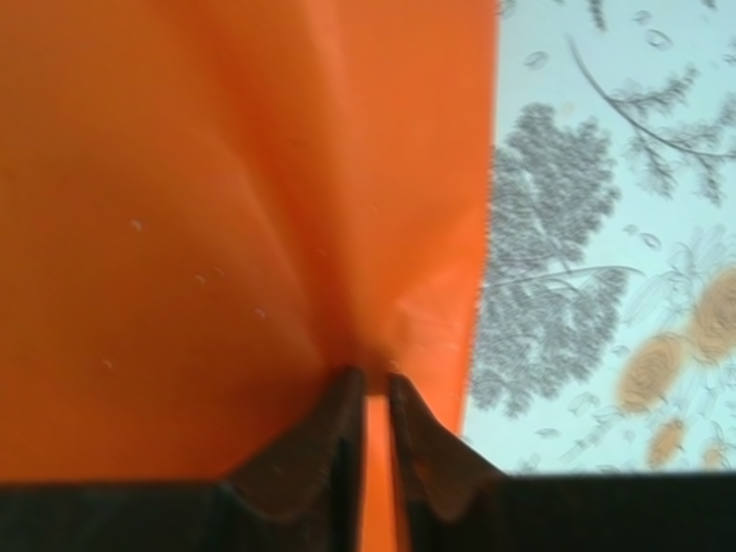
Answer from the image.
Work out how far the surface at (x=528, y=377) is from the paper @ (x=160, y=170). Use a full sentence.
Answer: The vector from the surface at (x=528, y=377) to the paper @ (x=160, y=170) has a length of 4.8 inches.
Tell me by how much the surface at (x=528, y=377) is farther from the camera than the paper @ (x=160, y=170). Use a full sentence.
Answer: The offset in depth of the surface at (x=528, y=377) relative to the paper @ (x=160, y=170) is 2.8 inches.
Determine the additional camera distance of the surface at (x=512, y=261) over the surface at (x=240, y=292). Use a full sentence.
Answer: The surface at (x=512, y=261) is farther from the camera than the surface at (x=240, y=292) by 1.6 inches.
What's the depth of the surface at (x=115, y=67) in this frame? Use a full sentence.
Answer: Judging by eye, the surface at (x=115, y=67) is 4.0 inches from the camera.
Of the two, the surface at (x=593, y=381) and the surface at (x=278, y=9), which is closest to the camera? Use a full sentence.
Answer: From the camera's viewpoint, the closer of the surface at (x=593, y=381) and the surface at (x=278, y=9) is the surface at (x=278, y=9).
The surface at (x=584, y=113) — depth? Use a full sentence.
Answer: In camera coordinates, the surface at (x=584, y=113) has a depth of 6.4 inches.
